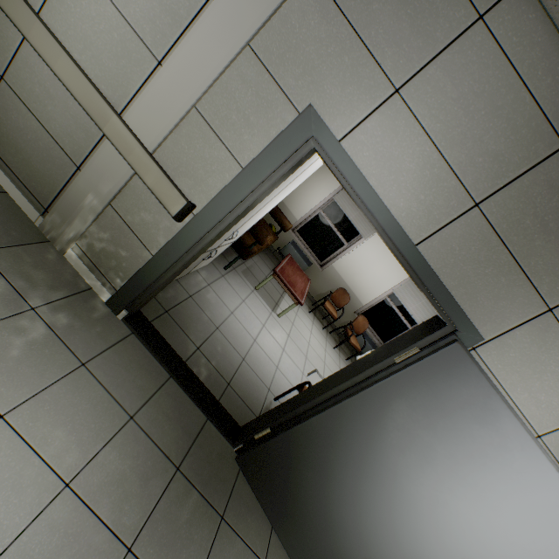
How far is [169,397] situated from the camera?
2312 millimetres

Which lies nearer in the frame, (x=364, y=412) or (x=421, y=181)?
(x=421, y=181)

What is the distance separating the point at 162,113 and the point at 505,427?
2.97 m

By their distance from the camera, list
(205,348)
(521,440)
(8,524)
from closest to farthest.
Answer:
1. (8,524)
2. (521,440)
3. (205,348)

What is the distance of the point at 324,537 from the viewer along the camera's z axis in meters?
2.16

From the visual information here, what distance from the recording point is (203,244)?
6.81ft

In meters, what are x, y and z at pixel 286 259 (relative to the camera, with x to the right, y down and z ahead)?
(0.15, -0.40, 5.72)

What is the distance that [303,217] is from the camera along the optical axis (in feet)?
22.2

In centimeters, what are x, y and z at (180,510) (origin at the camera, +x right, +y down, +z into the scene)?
(-66, 154, 187)

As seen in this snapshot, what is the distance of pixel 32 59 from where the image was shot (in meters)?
1.96

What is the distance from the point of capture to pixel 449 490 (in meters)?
1.84

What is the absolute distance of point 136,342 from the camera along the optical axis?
238cm

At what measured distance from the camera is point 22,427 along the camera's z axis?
59.1 inches

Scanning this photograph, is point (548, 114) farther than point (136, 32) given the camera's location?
No

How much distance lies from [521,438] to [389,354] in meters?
0.86

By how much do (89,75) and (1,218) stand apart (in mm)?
1236

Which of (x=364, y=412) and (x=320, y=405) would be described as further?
(x=320, y=405)

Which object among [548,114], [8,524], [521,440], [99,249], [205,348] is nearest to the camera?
[8,524]

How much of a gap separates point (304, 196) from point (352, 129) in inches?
200

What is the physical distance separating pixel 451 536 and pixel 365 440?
0.76 m

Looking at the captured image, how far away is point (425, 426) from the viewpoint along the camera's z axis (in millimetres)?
1877

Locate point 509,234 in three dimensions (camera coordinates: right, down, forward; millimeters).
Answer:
(1381, -270, 1677)

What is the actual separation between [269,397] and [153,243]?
228cm
